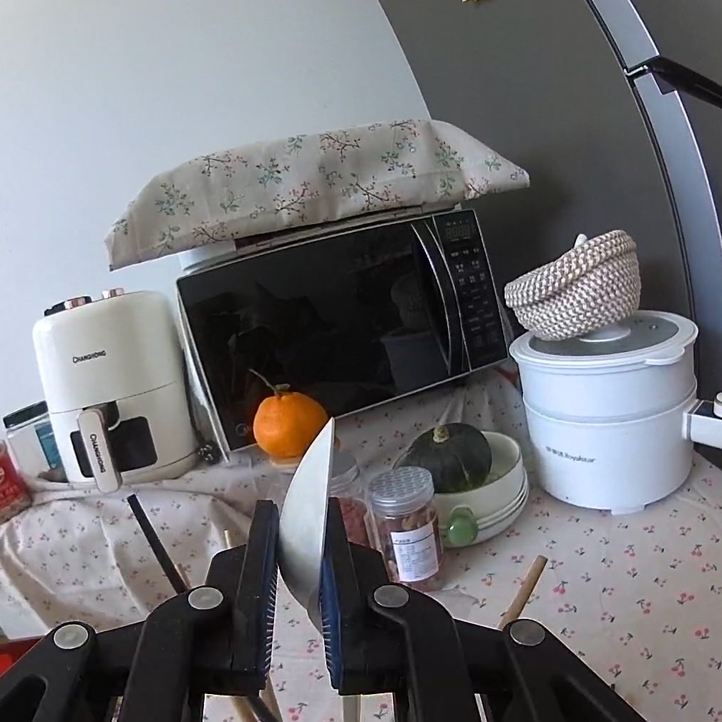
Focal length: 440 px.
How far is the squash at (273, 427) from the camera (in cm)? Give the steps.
Physical size: about 7.2 cm
Edge pixels: (262, 450), (292, 391)
Size in the image = sqrt((292 - 262)^2 + (450 - 391)^2) = 66 px
Distance = focal length * physical size / size in the image = 440 * 7.2 / 66 = 48.0 cm
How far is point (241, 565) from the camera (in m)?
0.092
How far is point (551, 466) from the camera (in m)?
0.428
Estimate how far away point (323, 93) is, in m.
0.811
